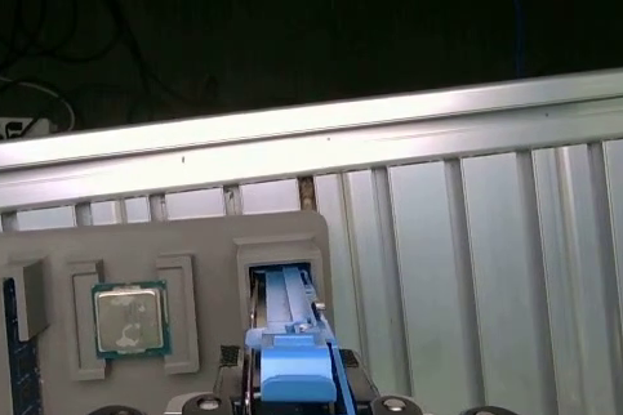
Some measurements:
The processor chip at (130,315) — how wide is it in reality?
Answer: I'd put it at 3.5 centimeters.
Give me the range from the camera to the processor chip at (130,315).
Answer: 25.3 centimeters from the camera.
